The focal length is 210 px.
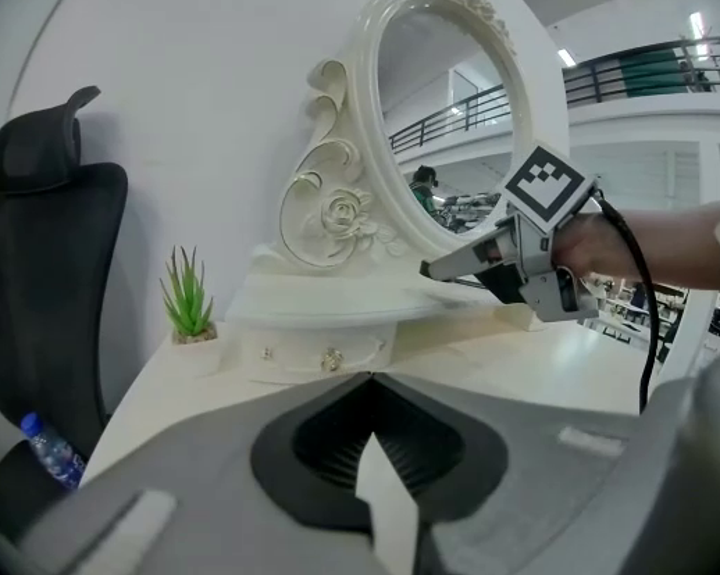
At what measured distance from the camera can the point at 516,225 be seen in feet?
0.513

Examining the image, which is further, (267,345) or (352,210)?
(352,210)

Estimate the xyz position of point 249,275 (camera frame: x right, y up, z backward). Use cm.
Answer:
(-15.1, 1.4, -26.9)

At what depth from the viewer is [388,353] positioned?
259mm

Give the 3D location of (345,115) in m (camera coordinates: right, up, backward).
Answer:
(-0.023, 0.243, -0.242)

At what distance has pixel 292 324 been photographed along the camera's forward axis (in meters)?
0.179

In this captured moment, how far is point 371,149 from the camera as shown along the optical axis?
0.264 meters

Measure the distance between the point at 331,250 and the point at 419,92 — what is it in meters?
5.609

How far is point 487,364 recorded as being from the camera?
0.943ft

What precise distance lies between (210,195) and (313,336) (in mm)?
294

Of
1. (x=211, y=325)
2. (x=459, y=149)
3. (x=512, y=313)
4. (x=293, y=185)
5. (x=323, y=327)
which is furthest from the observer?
(x=459, y=149)

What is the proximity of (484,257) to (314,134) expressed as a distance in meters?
0.274

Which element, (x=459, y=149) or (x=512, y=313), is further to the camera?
(x=459, y=149)

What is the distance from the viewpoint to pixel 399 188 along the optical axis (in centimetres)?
29.7

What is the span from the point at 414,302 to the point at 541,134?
0.649 metres

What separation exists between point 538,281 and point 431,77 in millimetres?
5747

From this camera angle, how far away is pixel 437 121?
344.5 cm

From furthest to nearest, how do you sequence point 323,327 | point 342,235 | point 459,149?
point 459,149, point 342,235, point 323,327

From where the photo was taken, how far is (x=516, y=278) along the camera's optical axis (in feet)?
0.630

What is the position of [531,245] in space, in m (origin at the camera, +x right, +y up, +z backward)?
(0.151, 0.035, -0.150)

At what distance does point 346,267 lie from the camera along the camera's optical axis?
12.65 inches

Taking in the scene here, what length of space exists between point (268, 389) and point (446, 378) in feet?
0.704

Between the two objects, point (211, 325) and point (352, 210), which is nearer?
point (211, 325)
